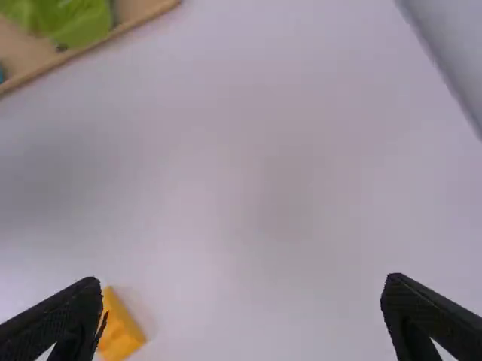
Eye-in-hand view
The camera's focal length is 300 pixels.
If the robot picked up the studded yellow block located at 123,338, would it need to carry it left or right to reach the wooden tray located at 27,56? left
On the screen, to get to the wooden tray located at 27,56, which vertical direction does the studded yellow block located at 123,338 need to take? up
